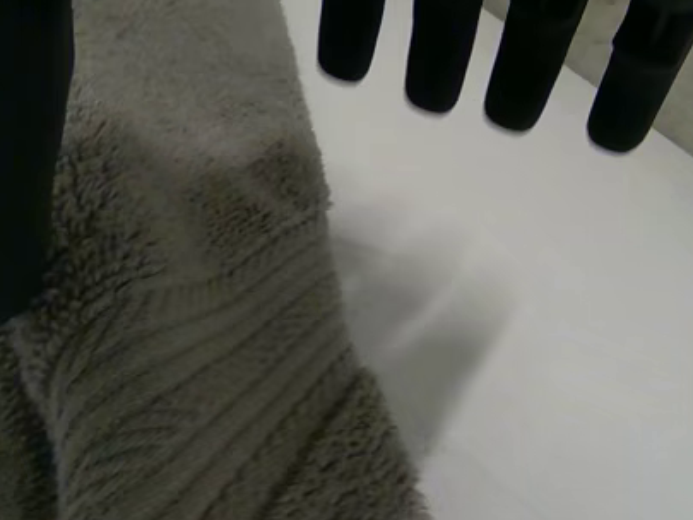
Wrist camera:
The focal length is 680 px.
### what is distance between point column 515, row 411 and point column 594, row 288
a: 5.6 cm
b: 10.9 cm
b: 10.9 cm

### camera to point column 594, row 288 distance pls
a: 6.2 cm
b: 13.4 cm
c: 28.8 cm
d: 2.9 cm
c: 28.8 cm

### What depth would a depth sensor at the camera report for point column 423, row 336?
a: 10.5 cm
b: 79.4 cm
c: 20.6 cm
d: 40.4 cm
c: 20.6 cm

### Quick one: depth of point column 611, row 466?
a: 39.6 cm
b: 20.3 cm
b: 20.3 cm

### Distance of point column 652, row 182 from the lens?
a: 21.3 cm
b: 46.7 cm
b: 46.7 cm

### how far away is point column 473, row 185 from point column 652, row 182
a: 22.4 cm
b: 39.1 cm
a: 22.4 cm

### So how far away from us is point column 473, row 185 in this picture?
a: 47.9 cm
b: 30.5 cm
b: 30.5 cm

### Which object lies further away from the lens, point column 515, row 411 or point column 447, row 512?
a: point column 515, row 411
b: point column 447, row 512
a: point column 515, row 411

